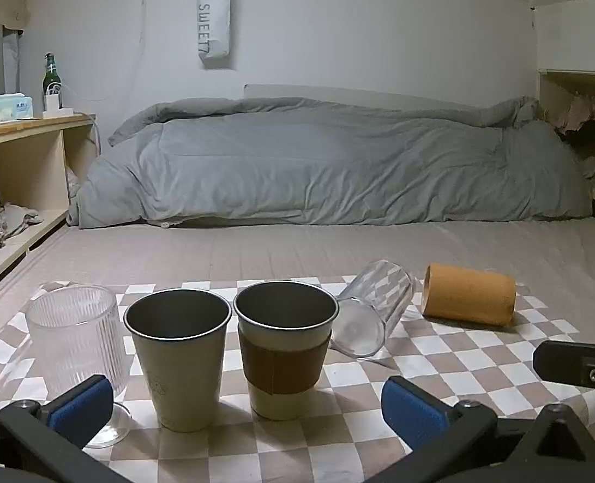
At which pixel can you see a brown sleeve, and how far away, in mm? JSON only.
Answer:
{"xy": [284, 347], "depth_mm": 297}

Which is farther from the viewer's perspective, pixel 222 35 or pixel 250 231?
pixel 222 35

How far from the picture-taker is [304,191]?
1.174 m

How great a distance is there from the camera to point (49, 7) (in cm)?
117.7

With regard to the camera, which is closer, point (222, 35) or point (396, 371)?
point (396, 371)

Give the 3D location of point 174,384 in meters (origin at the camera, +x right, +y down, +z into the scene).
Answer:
(-0.092, 0.108, 0.285)

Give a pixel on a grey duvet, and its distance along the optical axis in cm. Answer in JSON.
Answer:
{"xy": [330, 164], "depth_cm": 121.9}

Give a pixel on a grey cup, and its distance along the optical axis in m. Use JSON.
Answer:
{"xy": [178, 358], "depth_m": 0.273}

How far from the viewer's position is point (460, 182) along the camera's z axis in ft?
4.255

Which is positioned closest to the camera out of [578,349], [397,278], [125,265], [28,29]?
[578,349]

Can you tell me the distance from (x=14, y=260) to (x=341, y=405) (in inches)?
31.87

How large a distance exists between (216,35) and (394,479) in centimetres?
145.8

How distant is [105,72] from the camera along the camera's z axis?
131.5cm

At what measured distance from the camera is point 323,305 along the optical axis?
1.129 ft

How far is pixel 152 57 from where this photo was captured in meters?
1.338

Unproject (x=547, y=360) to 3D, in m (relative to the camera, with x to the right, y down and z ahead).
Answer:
(0.116, 0.050, 0.155)

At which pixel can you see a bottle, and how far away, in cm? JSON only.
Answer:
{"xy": [50, 83], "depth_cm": 120.9}

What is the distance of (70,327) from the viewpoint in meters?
0.240

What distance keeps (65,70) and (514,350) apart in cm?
161.6

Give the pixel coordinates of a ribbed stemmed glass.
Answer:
[79, 350]

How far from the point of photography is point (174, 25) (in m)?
1.316

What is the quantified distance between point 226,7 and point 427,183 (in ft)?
2.971
